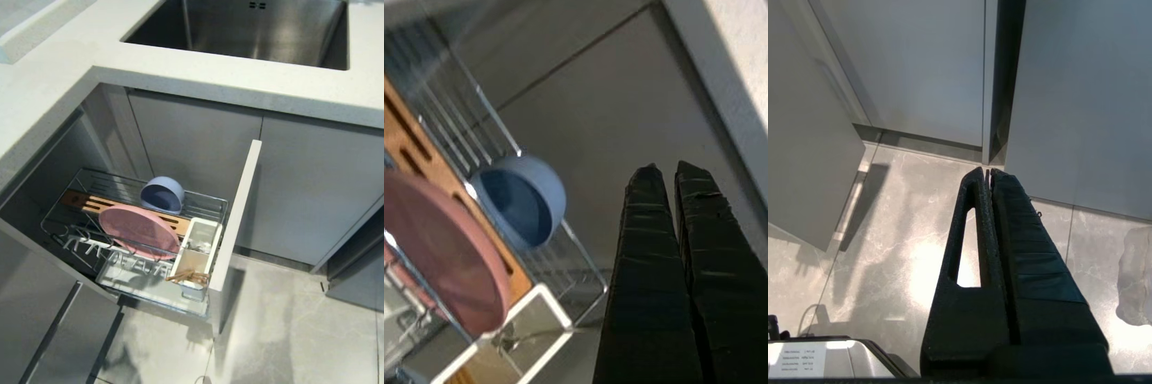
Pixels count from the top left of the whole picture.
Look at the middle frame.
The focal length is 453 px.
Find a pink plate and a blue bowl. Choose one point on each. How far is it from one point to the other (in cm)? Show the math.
Pink plate: at (436, 247), depth: about 43.0 cm
Blue bowl: at (524, 199), depth: about 50.7 cm
Offset across the image: about 7.9 cm
Depth offset = 50.7 - 43.0 = 7.7 cm
Straight-line distance = sqrt(offset across the image^2 + depth offset^2) = sqrt(7.9^2 + 7.7^2) = 11.0 cm
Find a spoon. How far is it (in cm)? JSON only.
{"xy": [509, 342], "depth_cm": 46.5}
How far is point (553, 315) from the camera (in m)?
0.511
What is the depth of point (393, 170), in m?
0.426
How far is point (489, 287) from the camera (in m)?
0.417
